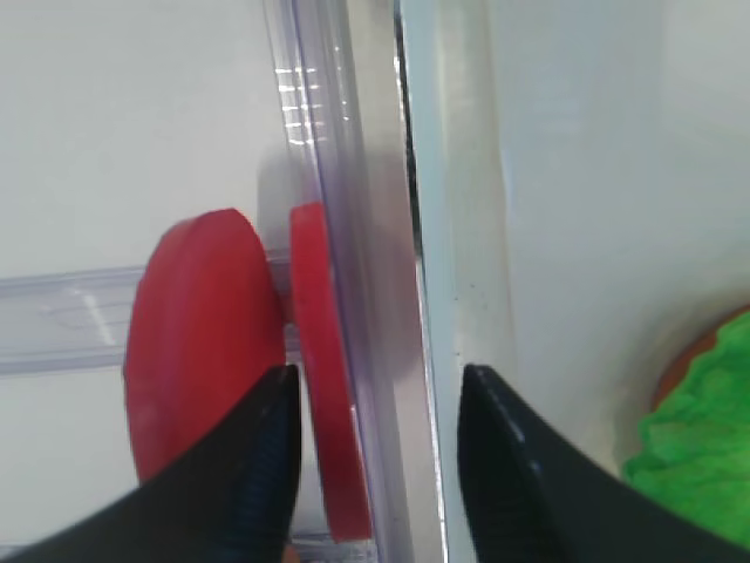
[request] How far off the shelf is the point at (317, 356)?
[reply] 77 millimeters.
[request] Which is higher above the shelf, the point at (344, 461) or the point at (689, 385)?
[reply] The point at (344, 461).
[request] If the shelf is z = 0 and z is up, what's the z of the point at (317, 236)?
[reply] 60 millimeters.
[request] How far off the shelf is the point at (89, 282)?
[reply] 0 millimeters.
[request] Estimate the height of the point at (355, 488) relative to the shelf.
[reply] 79 millimeters.
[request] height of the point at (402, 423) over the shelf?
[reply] 0 millimeters.
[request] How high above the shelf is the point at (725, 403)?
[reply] 19 millimeters.
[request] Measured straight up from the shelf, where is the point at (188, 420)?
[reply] 78 millimeters.
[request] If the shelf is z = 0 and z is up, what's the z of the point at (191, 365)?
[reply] 72 millimeters.
